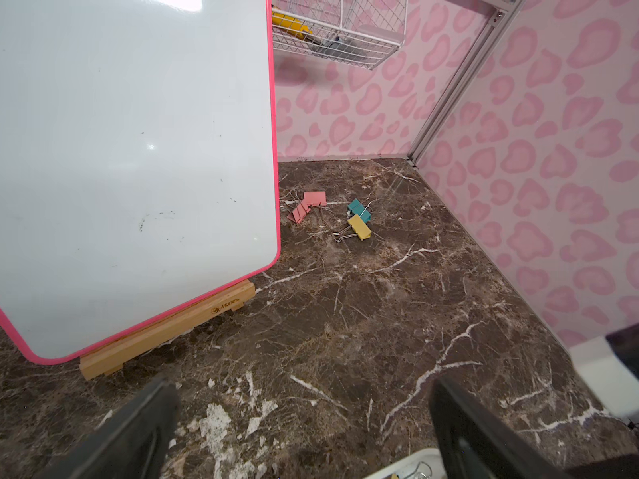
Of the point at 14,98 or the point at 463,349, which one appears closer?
the point at 14,98

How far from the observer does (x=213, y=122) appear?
258 millimetres

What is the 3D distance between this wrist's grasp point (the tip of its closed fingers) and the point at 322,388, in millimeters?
298

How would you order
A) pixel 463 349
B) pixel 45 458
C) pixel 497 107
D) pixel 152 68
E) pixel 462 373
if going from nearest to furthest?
1. pixel 152 68
2. pixel 45 458
3. pixel 462 373
4. pixel 463 349
5. pixel 497 107

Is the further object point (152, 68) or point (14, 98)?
point (152, 68)

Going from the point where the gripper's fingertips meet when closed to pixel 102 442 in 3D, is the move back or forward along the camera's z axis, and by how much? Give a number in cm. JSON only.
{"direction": "back", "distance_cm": 3.5}

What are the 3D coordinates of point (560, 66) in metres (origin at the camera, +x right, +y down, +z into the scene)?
(0.466, -0.315, 0.550)

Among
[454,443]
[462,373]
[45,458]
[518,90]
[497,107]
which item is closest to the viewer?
[454,443]

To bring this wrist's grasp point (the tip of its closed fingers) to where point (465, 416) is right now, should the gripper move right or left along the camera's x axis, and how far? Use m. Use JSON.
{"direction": "right", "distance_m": 0.049}

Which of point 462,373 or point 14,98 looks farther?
point 462,373

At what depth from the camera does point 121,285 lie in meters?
0.26

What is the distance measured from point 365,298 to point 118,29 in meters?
0.43

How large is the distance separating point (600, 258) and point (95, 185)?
0.81 meters

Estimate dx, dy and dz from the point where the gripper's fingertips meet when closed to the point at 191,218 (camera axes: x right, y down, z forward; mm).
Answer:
(-132, -71, 184)

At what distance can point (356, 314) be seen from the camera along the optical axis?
44.4cm

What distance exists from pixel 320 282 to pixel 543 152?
55.7 centimetres

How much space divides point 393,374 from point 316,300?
15.2cm

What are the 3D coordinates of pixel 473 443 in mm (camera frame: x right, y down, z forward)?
(44, 55, 80)

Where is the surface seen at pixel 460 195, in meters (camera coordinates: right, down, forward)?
(0.391, -0.115, 0.775)

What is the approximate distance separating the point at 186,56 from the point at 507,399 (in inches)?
23.69

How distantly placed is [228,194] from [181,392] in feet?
0.74

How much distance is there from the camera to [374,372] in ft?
1.30

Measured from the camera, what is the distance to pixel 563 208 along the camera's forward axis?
59.4cm

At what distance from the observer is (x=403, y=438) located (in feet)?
1.17

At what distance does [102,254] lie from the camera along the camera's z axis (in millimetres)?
236

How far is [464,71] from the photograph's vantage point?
2.232 ft

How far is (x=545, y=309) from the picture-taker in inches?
25.37
